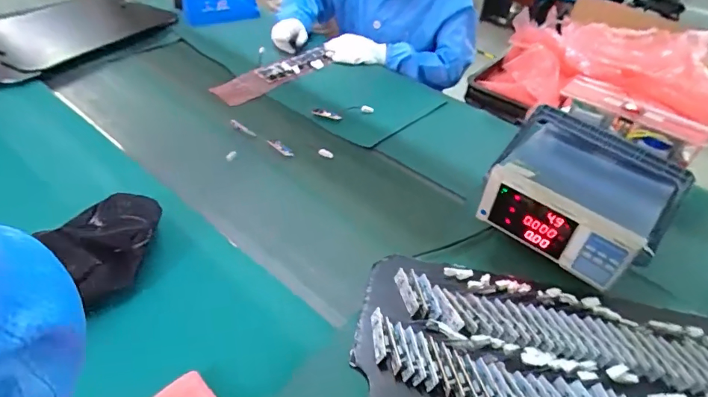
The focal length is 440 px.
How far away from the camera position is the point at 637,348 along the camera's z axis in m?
0.542

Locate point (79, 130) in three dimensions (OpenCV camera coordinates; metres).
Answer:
(-0.577, -0.142, 0.927)

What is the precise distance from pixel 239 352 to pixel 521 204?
44.3 centimetres

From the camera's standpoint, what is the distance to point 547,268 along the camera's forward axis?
0.663m

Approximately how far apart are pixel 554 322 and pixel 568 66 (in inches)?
30.35

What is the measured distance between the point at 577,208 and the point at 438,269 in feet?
0.671

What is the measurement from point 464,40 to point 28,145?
3.461 ft

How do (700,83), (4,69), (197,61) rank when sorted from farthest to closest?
(197,61), (4,69), (700,83)

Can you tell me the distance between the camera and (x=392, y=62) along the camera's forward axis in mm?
1148

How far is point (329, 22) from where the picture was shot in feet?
4.287

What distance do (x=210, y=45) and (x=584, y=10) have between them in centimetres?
110.7

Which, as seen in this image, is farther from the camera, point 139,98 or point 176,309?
point 139,98

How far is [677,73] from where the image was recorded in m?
0.943

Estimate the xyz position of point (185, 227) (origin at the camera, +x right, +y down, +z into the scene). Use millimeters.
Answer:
(-252, 43, 658)

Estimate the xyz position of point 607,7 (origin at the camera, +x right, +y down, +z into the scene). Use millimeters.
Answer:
(760, -572, 1306)

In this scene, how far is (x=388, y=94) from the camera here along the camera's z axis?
40.44 inches

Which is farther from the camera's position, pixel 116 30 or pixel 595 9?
pixel 116 30

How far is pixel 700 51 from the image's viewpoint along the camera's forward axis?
101.0 cm

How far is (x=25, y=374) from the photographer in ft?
0.785

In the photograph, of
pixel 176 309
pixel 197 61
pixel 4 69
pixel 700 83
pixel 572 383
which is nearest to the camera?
pixel 572 383

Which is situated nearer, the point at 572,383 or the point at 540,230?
the point at 572,383

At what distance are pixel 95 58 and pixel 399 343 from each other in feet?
3.689

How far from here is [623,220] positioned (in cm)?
62.7
